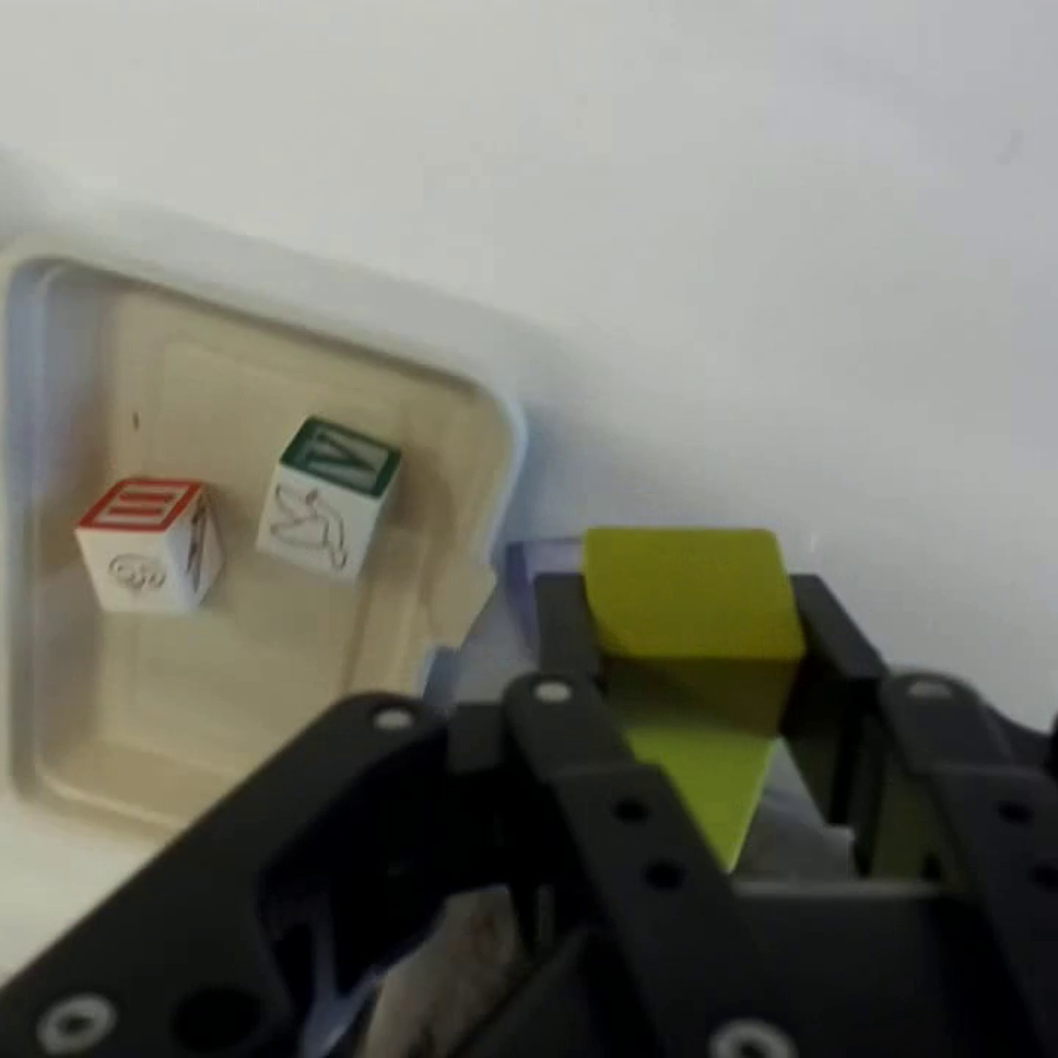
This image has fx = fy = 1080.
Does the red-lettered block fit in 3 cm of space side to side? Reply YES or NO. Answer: NO
